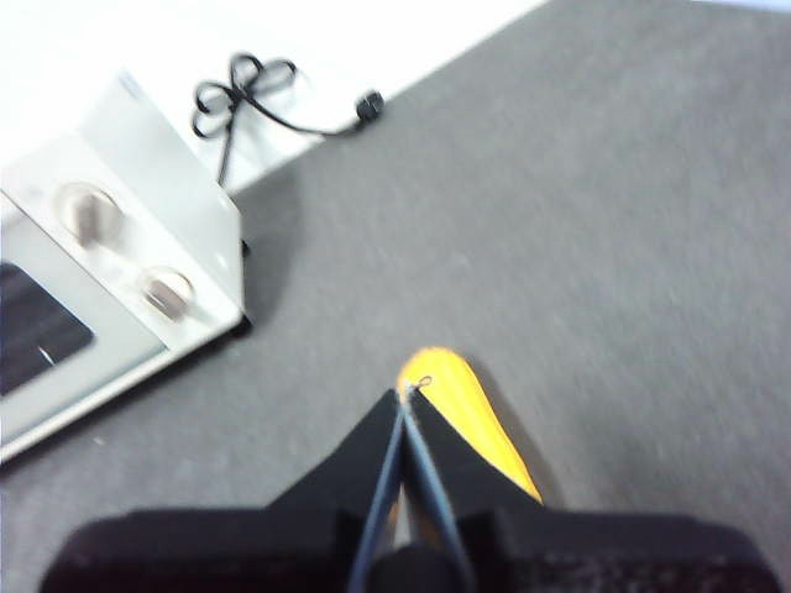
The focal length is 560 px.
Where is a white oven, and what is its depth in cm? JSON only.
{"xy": [121, 253], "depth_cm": 39.1}
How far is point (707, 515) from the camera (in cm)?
22.7
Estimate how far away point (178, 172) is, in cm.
49.0
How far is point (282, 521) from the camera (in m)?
0.06
